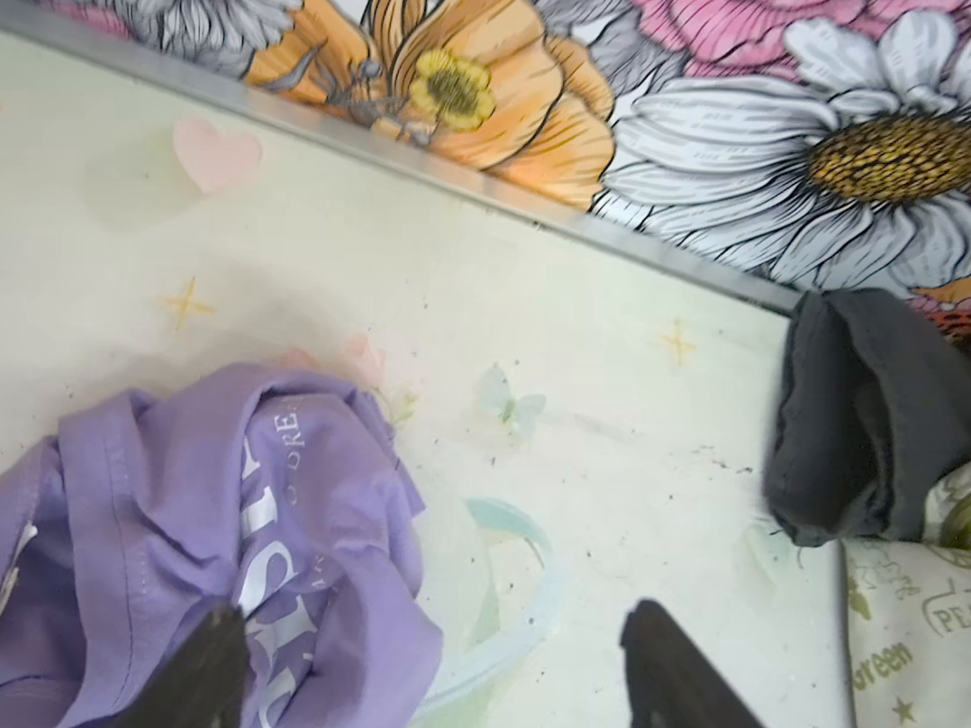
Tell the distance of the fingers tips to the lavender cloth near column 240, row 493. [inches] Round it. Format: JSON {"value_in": 6}
